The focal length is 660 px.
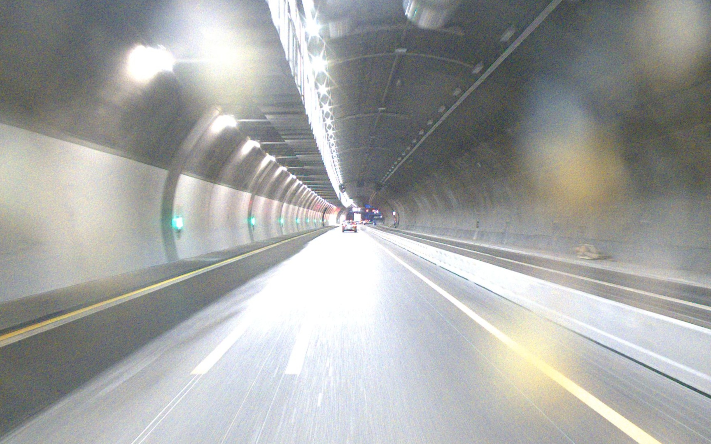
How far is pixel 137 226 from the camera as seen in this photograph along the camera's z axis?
1963 cm

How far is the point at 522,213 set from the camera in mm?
39876

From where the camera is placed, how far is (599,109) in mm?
23685

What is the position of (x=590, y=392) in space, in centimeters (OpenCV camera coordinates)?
(210, 145, 592)

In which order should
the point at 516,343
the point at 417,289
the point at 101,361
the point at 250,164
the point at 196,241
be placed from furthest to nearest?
the point at 250,164 → the point at 196,241 → the point at 417,289 → the point at 516,343 → the point at 101,361

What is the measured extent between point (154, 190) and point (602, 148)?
16743 millimetres

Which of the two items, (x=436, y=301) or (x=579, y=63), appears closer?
(x=436, y=301)

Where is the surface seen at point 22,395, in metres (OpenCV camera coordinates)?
(-2.84, 1.41, 5.70)

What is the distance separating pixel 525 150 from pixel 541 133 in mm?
3974

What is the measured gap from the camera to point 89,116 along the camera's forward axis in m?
14.7

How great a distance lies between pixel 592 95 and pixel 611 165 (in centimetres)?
371

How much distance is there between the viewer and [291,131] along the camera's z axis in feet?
95.0

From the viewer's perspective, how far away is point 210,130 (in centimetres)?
2447

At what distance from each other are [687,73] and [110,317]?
609 inches

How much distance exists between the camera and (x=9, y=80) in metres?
11.1

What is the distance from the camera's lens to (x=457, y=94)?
3289cm

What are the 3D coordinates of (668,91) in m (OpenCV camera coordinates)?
(9.00, -3.58, 18.99)

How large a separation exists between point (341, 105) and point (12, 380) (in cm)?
3268

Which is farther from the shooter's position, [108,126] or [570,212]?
[570,212]

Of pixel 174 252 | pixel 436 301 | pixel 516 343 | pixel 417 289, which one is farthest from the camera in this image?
pixel 174 252

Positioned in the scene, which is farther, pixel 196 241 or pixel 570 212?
pixel 570 212

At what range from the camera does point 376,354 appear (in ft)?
25.0

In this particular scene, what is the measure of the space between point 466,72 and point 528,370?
23.4 m
